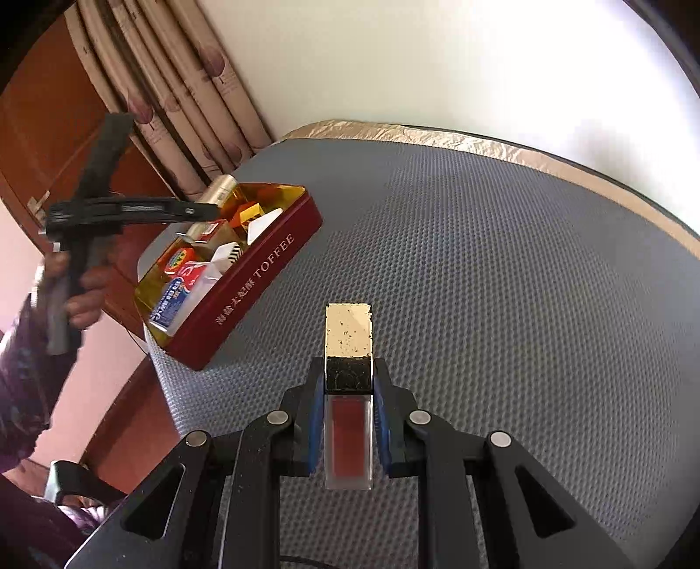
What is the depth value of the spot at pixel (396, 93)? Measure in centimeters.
43.5 cm, roughly.
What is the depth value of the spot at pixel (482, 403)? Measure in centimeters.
17.0 cm, roughly.
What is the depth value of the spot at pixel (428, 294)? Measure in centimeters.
23.5 cm, roughly.
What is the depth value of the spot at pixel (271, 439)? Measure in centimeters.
6.6 cm, roughly.
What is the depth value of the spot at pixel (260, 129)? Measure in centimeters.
83.9 cm, roughly.
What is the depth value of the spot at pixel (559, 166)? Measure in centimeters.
28.4 cm, roughly.
